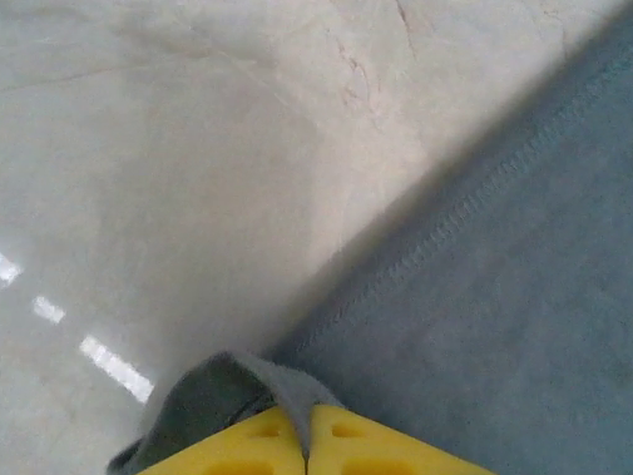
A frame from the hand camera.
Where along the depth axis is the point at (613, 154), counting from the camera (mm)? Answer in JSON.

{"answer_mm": 130}

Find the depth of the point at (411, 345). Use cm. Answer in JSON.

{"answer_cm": 13.3}

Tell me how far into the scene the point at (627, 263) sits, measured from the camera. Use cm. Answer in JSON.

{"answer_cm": 14.0}

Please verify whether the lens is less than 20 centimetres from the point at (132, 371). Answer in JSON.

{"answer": true}

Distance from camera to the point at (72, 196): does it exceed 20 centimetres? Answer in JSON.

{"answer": false}

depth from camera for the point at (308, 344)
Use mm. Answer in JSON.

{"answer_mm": 126}

